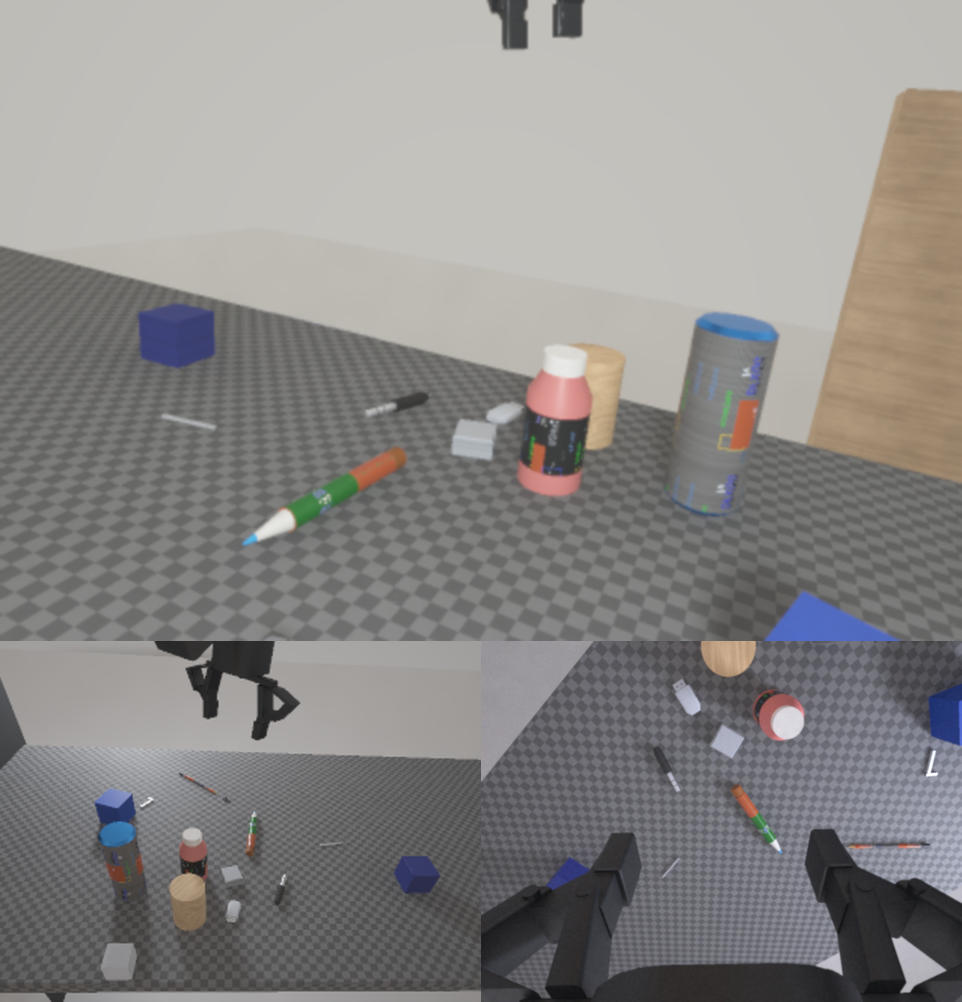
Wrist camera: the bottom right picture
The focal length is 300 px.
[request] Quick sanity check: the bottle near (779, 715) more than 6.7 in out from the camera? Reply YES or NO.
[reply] YES
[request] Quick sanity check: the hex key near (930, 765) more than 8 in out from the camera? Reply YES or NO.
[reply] YES
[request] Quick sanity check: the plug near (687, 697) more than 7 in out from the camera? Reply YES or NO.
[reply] YES
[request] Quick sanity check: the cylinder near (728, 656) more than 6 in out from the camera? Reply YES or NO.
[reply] YES
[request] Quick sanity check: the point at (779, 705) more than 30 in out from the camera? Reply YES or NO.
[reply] NO
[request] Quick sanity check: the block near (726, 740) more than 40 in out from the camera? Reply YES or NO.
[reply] NO
